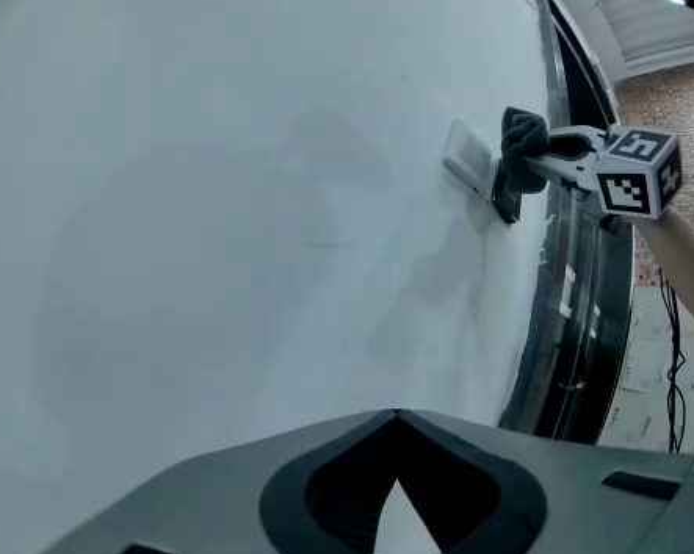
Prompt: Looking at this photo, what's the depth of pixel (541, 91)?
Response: 405 millimeters or so.

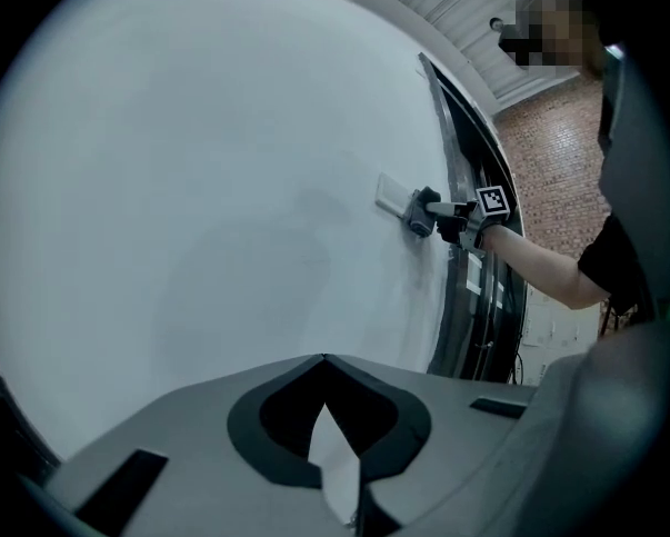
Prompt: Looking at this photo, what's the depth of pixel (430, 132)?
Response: 498 millimeters or so.

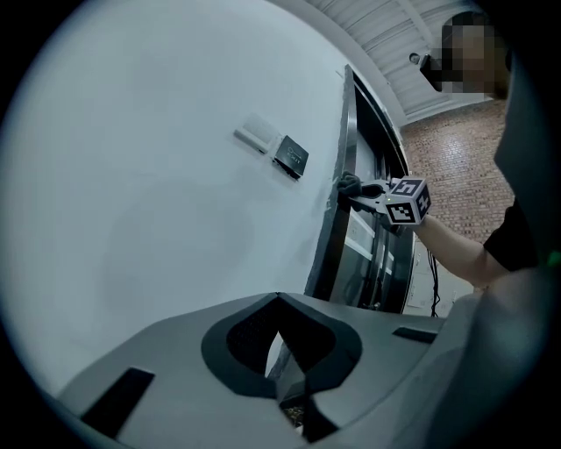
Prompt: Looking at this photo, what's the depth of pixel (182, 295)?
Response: 175 millimeters or so.

